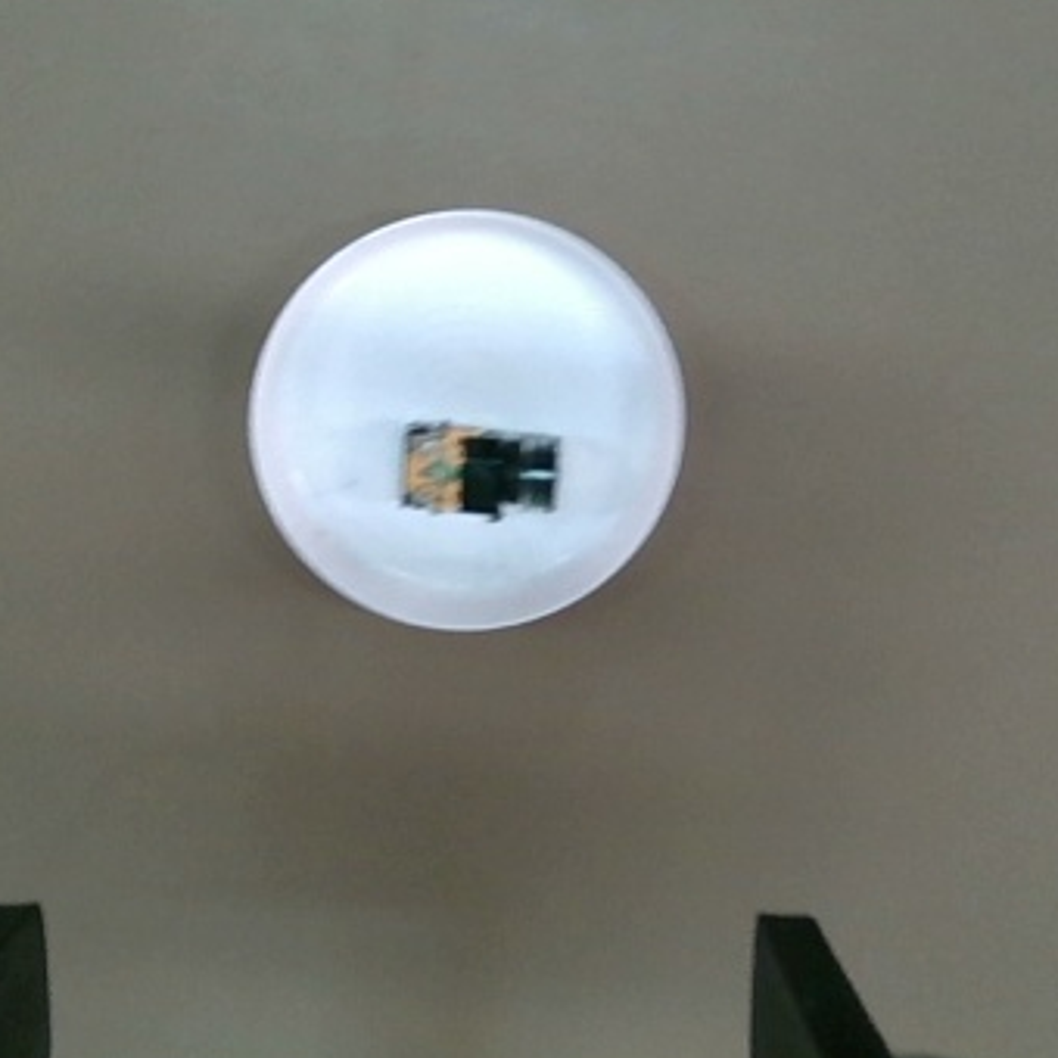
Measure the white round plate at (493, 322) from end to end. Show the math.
Real size ≈ 18.7 cm
Opposite edges: (315, 571), (617, 269)
Apparent size = √((617 − 315)² + (571 − 269)²) = 427 px
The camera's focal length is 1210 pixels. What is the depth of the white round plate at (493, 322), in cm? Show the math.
Depth = focal length × real size ÷ apparent size = 1210 × 18.7 ÷ 427 = 53.0 cm
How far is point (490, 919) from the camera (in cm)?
60.3
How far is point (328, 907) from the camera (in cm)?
60.0
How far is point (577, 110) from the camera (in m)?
0.500
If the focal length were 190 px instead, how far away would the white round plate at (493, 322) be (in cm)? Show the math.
Depth = focal length × real size ÷ apparent size = 190 × 18.7 ÷ 427 = 8.3 cm
